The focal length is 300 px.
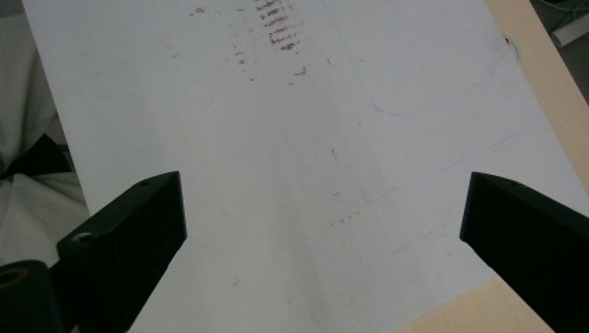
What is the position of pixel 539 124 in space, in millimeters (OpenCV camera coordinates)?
(294, -50, 358)

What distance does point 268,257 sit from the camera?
0.948ft

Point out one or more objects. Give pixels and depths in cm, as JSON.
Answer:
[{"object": "white sheet", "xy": [292, 174], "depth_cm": 30.7}]

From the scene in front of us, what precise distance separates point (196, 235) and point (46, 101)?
1.146ft

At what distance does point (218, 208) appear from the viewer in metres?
0.291

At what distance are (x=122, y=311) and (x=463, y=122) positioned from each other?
0.371 metres

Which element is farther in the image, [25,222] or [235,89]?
[25,222]

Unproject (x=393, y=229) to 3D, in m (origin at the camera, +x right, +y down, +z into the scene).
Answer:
(0.103, 0.065, 0.310)

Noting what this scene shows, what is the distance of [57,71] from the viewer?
0.295 metres

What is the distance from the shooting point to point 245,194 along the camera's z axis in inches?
11.68

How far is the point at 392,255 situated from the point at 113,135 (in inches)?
11.83

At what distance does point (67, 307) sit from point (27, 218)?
0.431 meters

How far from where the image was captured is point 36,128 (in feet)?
1.463

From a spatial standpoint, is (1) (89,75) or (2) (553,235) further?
(1) (89,75)

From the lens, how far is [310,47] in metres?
0.335

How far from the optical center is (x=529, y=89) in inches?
14.40

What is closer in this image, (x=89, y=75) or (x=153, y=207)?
(x=153, y=207)

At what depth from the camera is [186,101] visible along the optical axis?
306 mm
